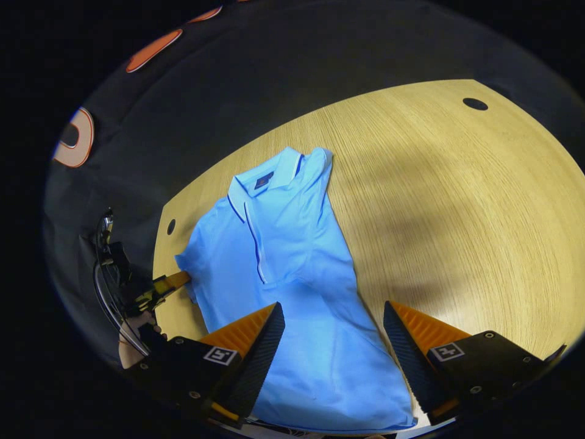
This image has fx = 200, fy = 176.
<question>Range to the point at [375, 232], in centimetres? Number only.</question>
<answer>20.9</answer>
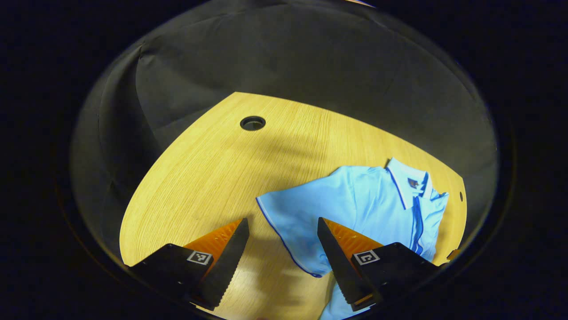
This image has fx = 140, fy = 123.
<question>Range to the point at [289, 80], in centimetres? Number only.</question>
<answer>28.2</answer>
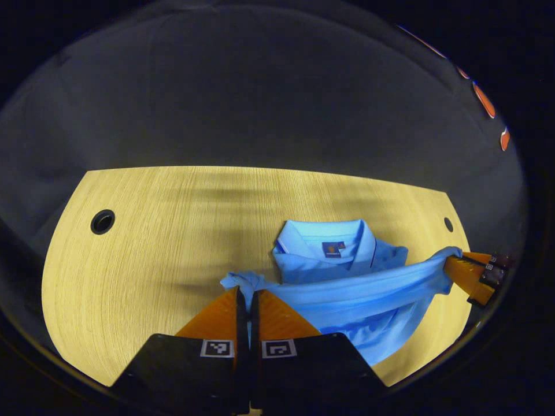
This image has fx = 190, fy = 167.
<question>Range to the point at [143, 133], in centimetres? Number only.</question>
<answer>24.6</answer>
